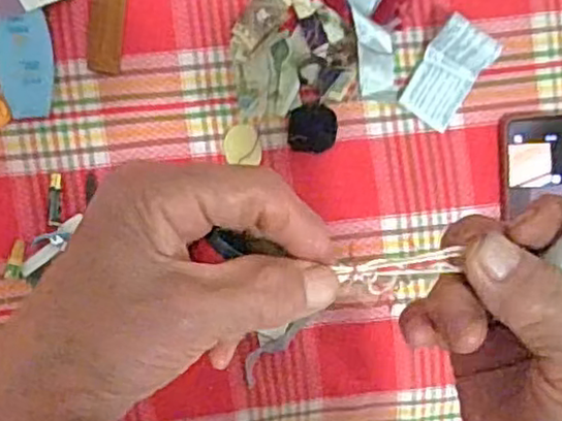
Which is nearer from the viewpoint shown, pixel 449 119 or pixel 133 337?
pixel 133 337

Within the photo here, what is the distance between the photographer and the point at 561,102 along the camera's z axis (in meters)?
0.643

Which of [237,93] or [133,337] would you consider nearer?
[133,337]

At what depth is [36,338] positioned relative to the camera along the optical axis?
217 mm

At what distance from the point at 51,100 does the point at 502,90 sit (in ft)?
1.240

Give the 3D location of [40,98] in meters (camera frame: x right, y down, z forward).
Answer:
(-0.196, -0.088, 0.570)

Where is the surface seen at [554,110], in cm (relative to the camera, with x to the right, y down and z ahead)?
(22.9, -8.0, 64.1)

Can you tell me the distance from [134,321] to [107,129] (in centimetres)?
39.0

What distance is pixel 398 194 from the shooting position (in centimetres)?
60.5

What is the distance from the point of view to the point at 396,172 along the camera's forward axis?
609 mm

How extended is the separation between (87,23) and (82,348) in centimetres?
42.7

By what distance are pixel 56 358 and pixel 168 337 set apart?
37mm

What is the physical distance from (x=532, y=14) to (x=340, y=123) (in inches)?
7.39

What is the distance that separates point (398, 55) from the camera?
0.622 meters

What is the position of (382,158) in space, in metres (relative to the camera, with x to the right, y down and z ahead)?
(0.082, -0.040, 0.611)

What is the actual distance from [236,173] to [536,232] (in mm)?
114

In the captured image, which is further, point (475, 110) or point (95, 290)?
point (475, 110)

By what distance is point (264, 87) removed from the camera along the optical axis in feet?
1.974

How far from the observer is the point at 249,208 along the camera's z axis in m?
0.247

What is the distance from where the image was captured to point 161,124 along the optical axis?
59.3 cm

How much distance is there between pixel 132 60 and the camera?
1.940 ft
